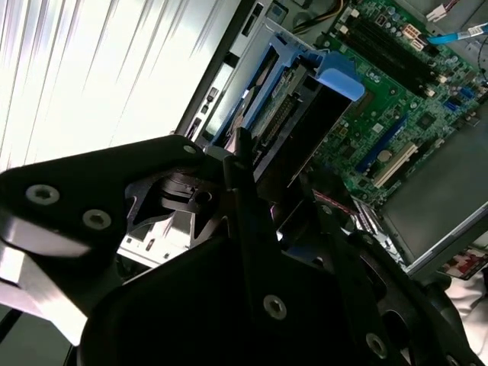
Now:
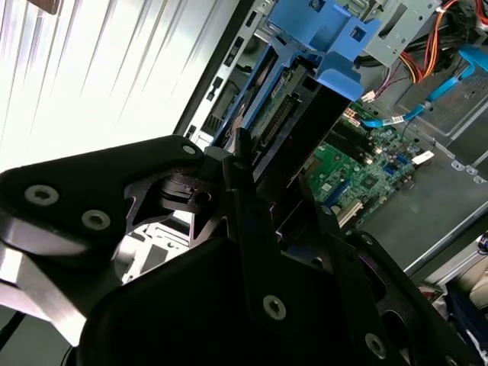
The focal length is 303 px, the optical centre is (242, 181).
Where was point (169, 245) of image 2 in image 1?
hidden
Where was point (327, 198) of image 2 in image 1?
[377, 141]
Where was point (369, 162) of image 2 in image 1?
[431, 93]
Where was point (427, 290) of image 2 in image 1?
[476, 254]
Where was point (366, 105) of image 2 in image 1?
[430, 26]
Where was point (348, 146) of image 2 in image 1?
[406, 76]
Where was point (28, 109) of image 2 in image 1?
[46, 35]
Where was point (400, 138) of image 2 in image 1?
[466, 67]
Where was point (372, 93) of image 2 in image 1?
[441, 8]
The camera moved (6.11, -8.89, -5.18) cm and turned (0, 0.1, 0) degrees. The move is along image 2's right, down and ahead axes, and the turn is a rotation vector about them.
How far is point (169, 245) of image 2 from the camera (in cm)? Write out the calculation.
Match in image 1: hidden, so can't triangulate
Depth by eye ≈ 36.7 cm
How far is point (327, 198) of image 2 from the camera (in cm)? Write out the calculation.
Match in image 1: (377, 141)
Lens distortion: small
With the camera's turn undone = (377, 141) rotated by (0, -0.1, 0) degrees = (376, 141)
Parallax in y = 141 - 198 = -57 px
Pixels from centre = 141 - 181 = -40 px
Depth = (focal length × move down - pixels from centre × move ahead) / parallax = (303 × (-8.89) - (-40) × (-5.18)) / (-57) = (-2693.67 - 207.2) / (-57) = -2900.87 / (-57) = 50.9 cm
